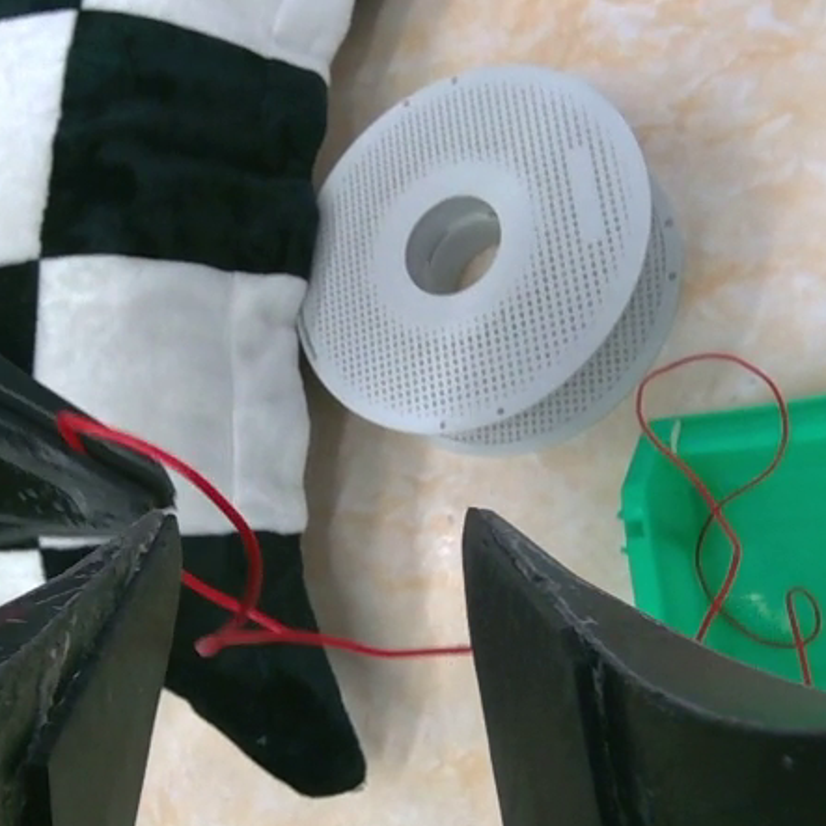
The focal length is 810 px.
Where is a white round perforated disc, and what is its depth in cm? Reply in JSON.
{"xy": [496, 159], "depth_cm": 41.2}
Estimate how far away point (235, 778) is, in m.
0.498
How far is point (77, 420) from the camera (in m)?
0.162
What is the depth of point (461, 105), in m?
0.431
